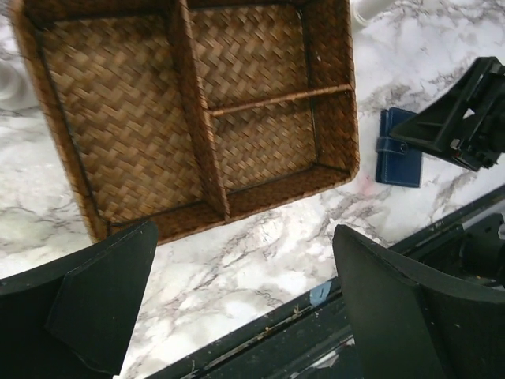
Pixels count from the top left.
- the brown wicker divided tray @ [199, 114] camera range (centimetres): 26
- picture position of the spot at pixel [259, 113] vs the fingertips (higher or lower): higher
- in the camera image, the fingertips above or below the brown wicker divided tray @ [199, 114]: below
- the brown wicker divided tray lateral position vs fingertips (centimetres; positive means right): -4
